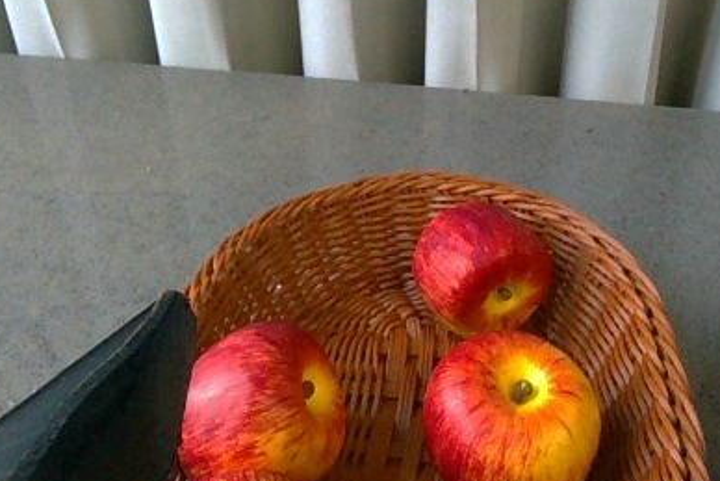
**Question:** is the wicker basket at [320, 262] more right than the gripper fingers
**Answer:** No

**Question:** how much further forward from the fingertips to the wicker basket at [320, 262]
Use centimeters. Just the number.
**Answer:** 26.5

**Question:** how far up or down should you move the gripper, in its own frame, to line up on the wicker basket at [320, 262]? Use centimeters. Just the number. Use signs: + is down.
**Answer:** 19.5

